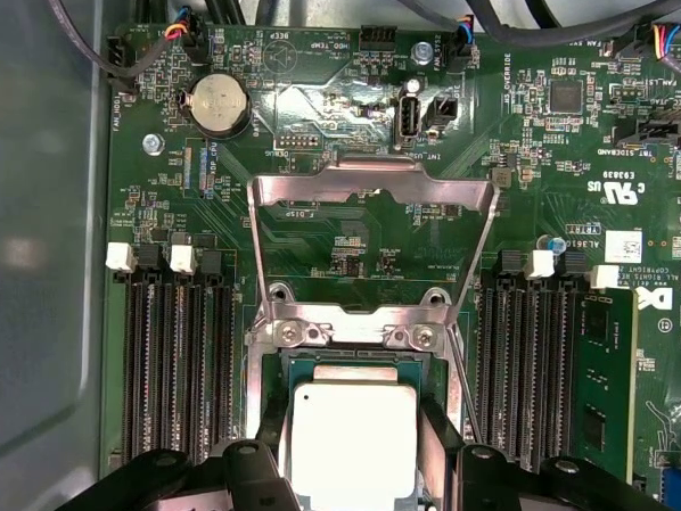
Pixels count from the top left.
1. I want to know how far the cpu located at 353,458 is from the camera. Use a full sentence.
The estimated depth of the cpu located at 353,458 from the camera is 154 mm.
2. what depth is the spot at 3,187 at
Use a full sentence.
Seen from the camera, the spot at 3,187 lies at a depth of 115 mm.
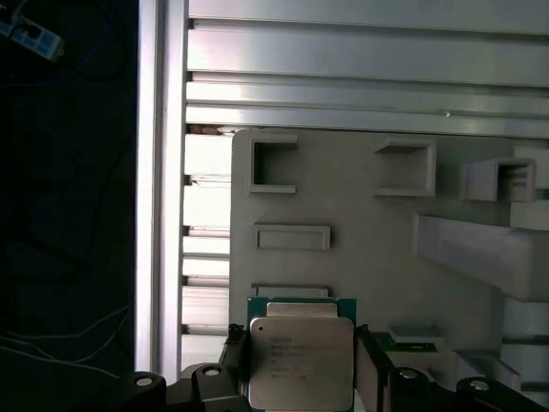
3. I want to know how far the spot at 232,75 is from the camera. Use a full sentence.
The estimated depth of the spot at 232,75 from the camera is 293 mm.
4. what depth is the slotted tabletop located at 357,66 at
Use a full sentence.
Seen from the camera, the slotted tabletop located at 357,66 lies at a depth of 291 mm.
